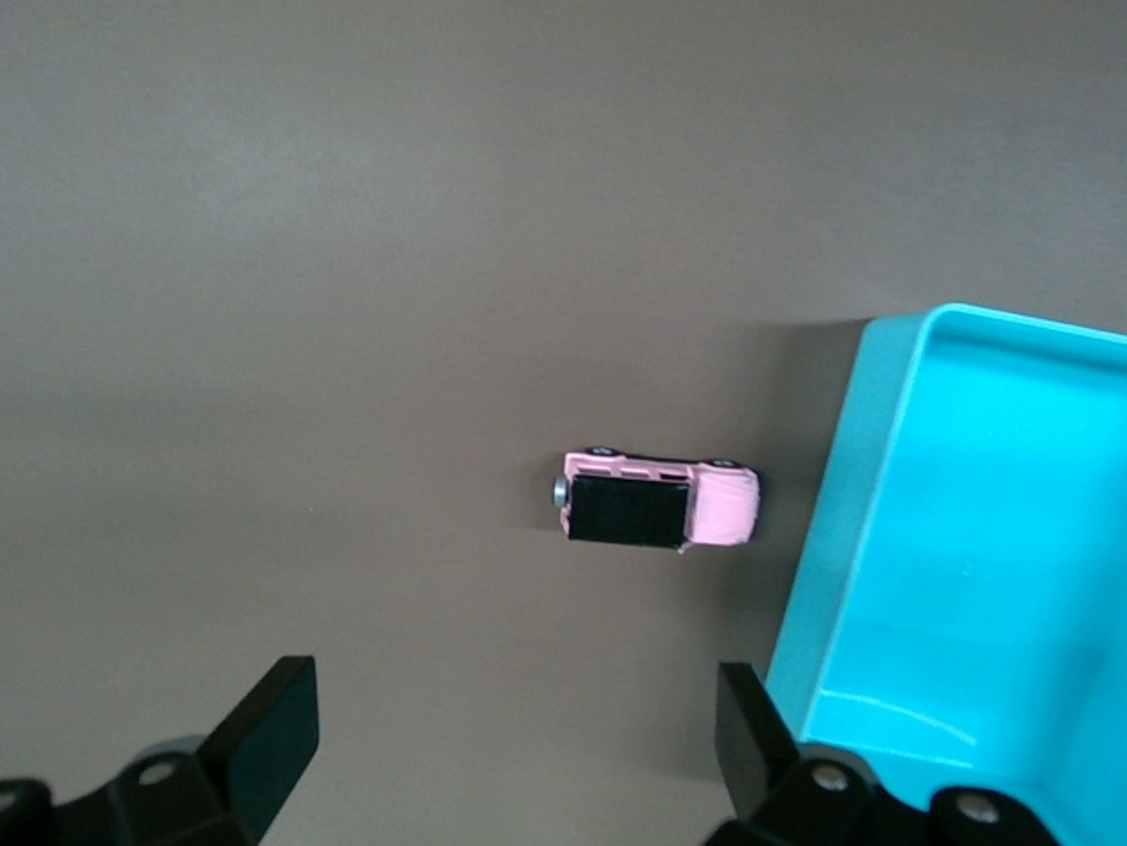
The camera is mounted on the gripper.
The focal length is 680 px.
Q: Along its longest axis, how long is the pink jeep toy seen at (617, 497), in centimetres? Just the number.
A: 12.0
Q: How wide should I open the fingers to get around the pink jeep toy seen at (617, 497), in centimetres? Just the number.
A: 5.0
Q: Estimate the camera's range to the turquoise bin seen at (953, 647). (in centimetres) Just the number.
A: 44.0
Q: How far from the camera would you say the pink jeep toy seen at (617, 497) is, in centimetres? Just the number.
A: 39.0
